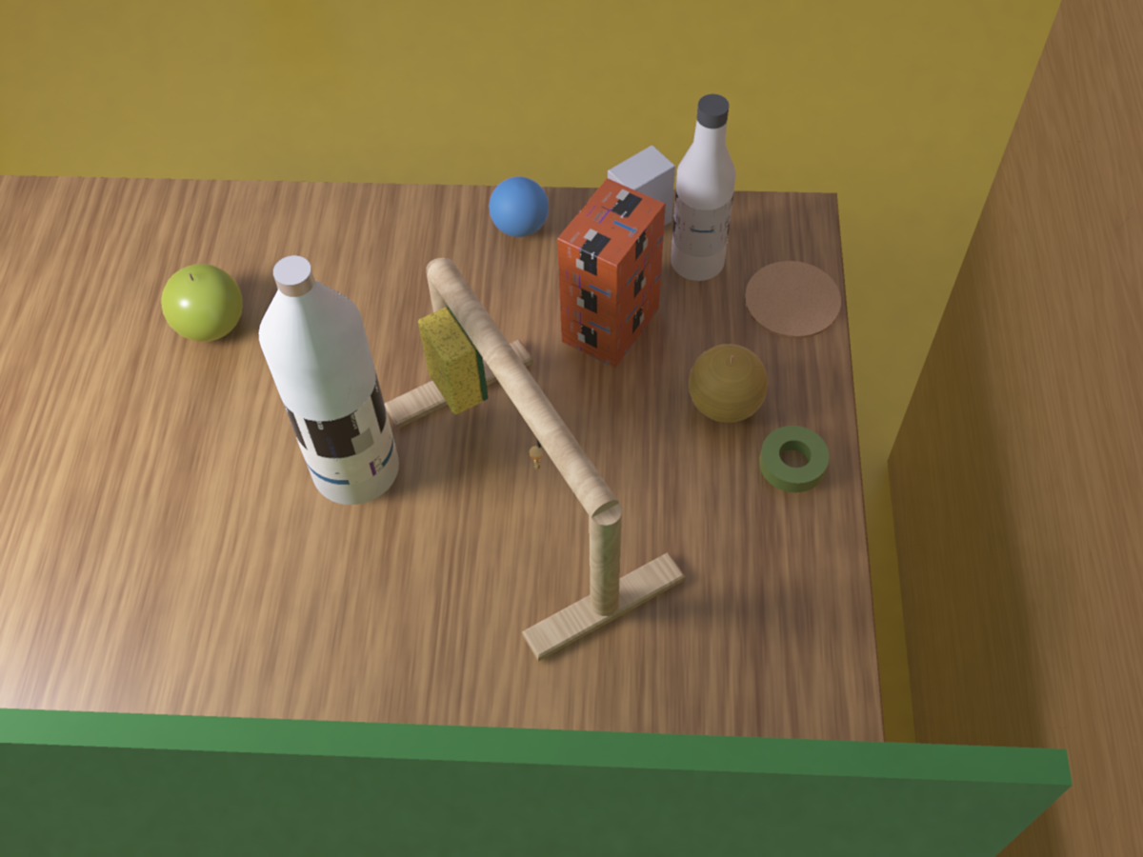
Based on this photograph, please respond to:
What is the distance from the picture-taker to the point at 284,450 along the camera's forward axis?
4.217ft

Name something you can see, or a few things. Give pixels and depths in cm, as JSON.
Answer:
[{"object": "sponge", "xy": [452, 361], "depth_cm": 115.1}]

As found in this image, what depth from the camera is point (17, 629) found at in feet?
3.890

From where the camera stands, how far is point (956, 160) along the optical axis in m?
2.316

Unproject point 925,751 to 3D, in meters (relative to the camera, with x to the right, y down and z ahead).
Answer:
(0.196, 0.179, 0.698)

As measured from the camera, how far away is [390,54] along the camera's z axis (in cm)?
249.5

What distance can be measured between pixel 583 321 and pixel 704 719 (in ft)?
1.381

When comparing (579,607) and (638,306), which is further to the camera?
(638,306)

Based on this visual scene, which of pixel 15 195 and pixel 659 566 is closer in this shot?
pixel 659 566

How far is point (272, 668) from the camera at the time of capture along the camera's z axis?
3.806 ft

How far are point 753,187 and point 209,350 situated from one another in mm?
1234

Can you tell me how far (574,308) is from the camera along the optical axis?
128.7cm

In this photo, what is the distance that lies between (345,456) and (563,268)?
0.282 meters

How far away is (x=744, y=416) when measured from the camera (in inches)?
49.56

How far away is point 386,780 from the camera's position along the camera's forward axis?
0.738 m

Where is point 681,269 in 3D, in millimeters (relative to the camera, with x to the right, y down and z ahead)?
(121, -176, 1387)

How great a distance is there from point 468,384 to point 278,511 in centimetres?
23.6

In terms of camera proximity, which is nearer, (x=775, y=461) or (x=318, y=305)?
(x=318, y=305)
